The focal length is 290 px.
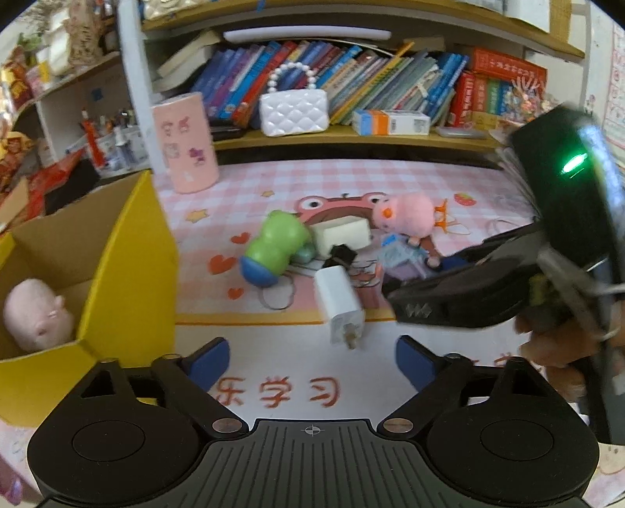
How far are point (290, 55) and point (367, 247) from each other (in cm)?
42.6

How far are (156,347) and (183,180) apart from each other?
12.84 inches

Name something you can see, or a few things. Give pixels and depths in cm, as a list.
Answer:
- black binder clip [343, 253]: 26.5 cm
- pink plush chick [406, 215]: 30.9 cm
- pink cylinder [186, 143]: 39.2 cm
- white quilted purse [293, 111]: 47.8 cm
- white charger [340, 301]: 21.9 cm
- open yellow box [129, 254]: 18.7 cm

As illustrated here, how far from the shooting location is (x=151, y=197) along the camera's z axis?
25.4 cm

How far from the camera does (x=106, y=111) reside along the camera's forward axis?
666 mm

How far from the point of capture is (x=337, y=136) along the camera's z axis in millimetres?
503

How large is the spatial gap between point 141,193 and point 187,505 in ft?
0.861

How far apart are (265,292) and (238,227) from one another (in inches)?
4.93

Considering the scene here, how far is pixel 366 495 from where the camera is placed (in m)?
0.040

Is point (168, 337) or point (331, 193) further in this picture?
point (331, 193)

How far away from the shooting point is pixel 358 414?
7.63 inches

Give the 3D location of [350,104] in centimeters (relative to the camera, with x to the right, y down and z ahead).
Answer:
(7.2, -32.7, 51.3)

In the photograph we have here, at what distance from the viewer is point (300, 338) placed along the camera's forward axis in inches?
9.62

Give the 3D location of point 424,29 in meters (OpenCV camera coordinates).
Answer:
(0.240, -0.525, 0.442)

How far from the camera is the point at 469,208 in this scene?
0.386m

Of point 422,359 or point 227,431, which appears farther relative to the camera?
point 422,359

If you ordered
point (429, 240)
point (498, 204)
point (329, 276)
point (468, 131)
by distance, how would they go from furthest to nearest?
point (468, 131)
point (498, 204)
point (429, 240)
point (329, 276)

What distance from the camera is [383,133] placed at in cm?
49.9
